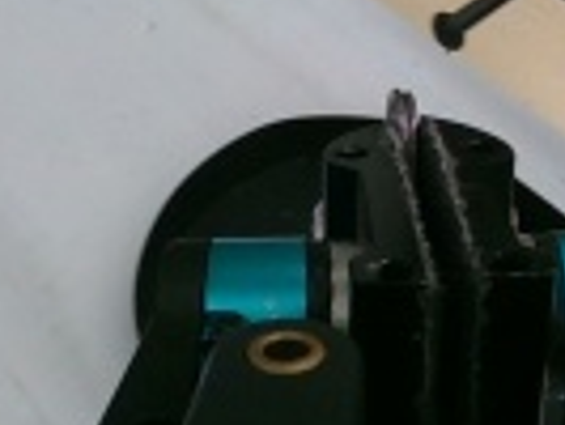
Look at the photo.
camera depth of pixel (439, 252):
9.2 cm.
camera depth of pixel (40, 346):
37.2 cm.
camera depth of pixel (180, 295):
8.9 cm.
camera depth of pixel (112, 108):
43.4 cm.
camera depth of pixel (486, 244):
8.6 cm.
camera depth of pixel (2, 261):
39.6 cm.
